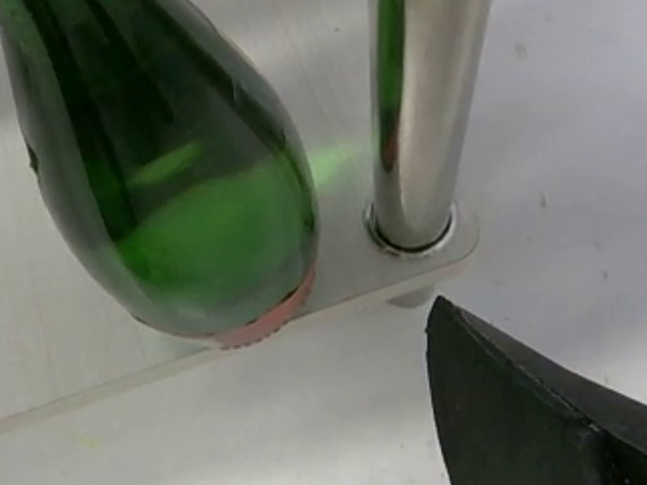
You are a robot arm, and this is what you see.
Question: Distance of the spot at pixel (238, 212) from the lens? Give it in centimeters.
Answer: ~17.6 cm.

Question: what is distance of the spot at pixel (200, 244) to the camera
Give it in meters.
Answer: ~0.177 m.

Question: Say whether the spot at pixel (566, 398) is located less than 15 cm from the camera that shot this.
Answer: Yes.

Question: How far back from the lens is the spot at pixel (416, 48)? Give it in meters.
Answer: ~0.160 m.

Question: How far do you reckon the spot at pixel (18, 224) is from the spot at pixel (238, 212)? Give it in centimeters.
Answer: ~13.9 cm.

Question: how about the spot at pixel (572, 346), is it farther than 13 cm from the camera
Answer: Yes.

